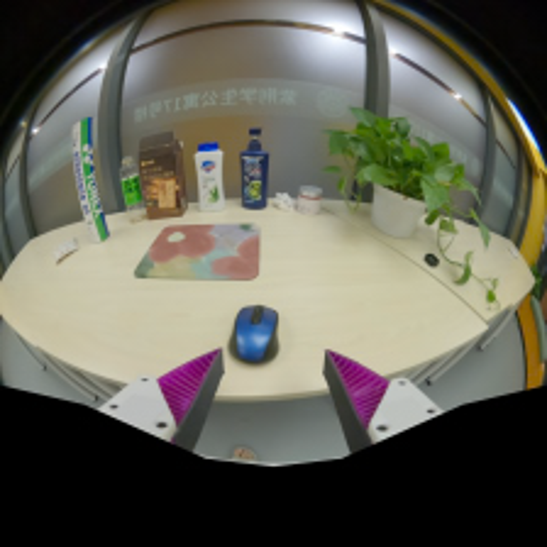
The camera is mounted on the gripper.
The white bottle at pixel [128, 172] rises 19 centimeters from the table.
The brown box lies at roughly 47 centimeters from the camera.
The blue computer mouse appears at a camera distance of 25 centimeters.
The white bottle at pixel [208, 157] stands 19 centimeters high.
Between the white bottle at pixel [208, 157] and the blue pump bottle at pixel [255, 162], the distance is 12 centimeters.
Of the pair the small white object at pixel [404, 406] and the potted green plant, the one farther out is the potted green plant.
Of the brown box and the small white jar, the small white jar is less tall.
